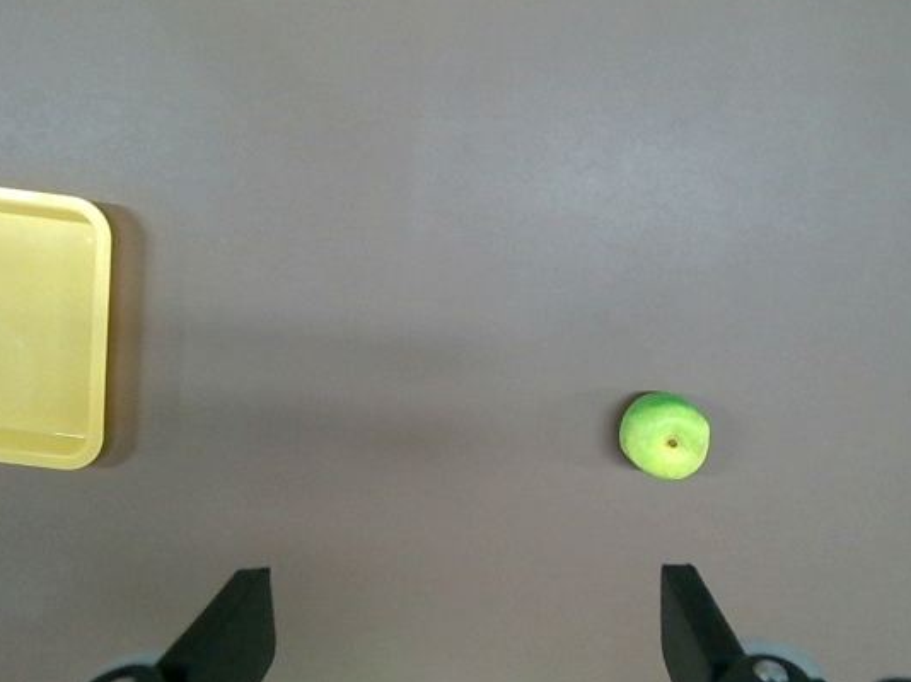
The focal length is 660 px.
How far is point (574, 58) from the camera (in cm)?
61.1
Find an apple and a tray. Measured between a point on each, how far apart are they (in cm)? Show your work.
Apple: pixel (664, 433), depth ≈ 59.8 cm
Tray: pixel (103, 336), depth ≈ 61.6 cm
Difference in the image plane ≈ 53.0 cm
Depth difference = 61.6 - 59.8 = 1.8 cm
Distance = sqrt(difference in the image plane^2 + depth difference^2) = sqrt(53.0^2 + 1.8^2) = 53.0 cm
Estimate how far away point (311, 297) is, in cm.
64.3
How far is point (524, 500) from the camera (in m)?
0.67
